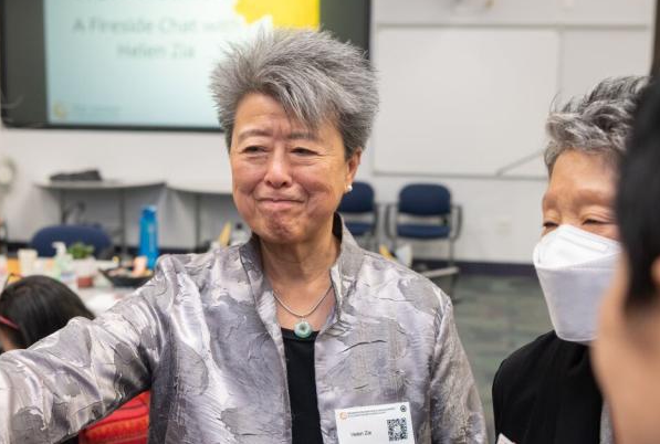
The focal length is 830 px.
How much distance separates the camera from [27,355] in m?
1.37

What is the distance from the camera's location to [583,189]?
54.5 inches

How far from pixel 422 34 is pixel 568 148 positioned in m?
7.99

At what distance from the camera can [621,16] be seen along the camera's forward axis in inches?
353

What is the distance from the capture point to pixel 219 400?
5.09 ft

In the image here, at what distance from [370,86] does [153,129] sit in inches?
313

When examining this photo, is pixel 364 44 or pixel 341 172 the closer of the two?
pixel 341 172

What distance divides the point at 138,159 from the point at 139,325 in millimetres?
8240

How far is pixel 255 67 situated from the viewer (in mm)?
1712

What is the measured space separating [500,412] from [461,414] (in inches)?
4.8

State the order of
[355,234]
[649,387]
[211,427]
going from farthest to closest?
1. [355,234]
2. [211,427]
3. [649,387]

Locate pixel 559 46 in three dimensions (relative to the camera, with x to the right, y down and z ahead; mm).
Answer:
(2423, -1842, 9041)

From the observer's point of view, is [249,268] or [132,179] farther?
[132,179]

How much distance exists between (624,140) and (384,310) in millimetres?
574

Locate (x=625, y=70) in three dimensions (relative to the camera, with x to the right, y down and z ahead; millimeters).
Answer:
(3088, -1583, 8986)

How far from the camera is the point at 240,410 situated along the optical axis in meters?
1.55

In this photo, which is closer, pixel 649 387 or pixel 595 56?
pixel 649 387

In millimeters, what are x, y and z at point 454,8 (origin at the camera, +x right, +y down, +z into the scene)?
(1337, -2292, 9175)

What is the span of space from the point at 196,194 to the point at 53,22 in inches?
97.1

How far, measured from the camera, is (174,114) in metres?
9.38

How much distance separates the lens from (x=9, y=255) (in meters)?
9.38

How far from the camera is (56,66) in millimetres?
9315

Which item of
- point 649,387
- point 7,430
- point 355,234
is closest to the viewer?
point 649,387
